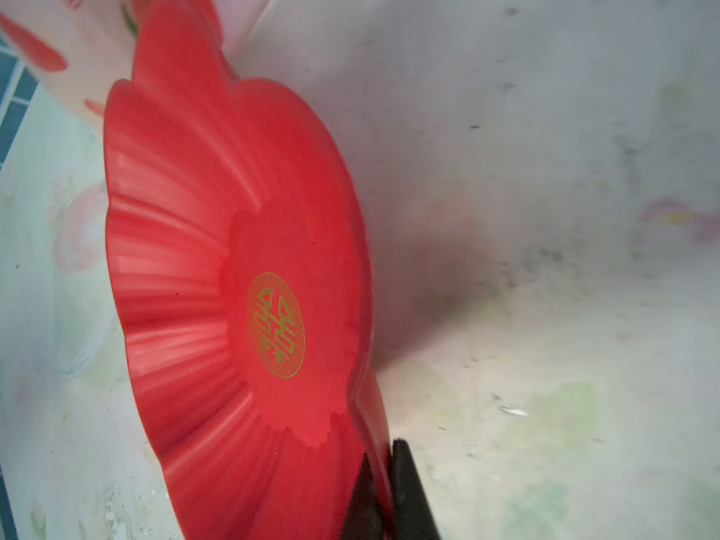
Input: From where this photo was taken, how far away is point (50, 80)? No need to be exact.
Output: 9 inches
Input: Do you think point (361, 45) or point (621, 327) is closer to the camera?
Output: Point (621, 327)
Input: Looking at this photo, what's the depth of point (285, 51)? No need to be exact.
Output: 8 inches
Input: How far do you reckon point (511, 217) is from point (361, 45)? No need to be exact.
Output: 5 inches
Input: How far does the camera sit from point (182, 214)? No need to be exact.
Output: 8 inches
